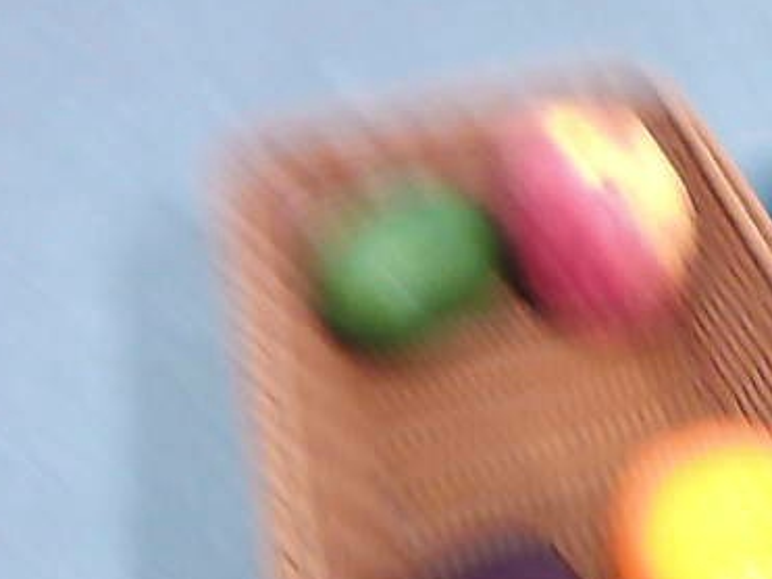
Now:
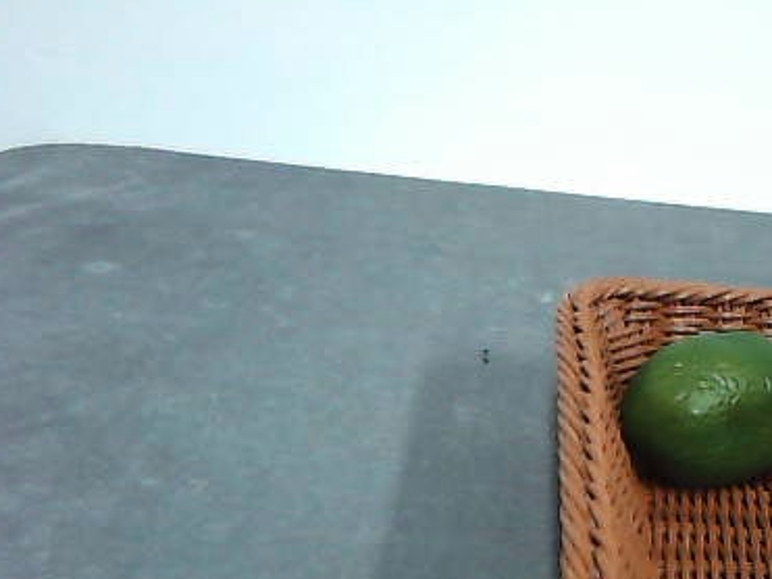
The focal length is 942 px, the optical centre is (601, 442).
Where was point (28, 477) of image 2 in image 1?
out of view
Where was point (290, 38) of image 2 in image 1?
out of view
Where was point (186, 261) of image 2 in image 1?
out of view
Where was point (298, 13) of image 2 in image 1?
out of view
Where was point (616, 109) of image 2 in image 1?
out of view
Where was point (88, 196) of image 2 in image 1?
out of view
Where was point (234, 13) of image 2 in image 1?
out of view
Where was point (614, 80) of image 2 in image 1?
out of view
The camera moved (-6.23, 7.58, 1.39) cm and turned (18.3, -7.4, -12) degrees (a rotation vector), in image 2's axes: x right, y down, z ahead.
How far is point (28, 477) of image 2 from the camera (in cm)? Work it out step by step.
Same point in image 1: out of view, so can't triangulate
Estimated depth ≈ 34.5 cm
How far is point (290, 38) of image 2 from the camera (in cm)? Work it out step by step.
Same point in image 1: out of view, so can't triangulate
Estimated depth ≈ 65.5 cm
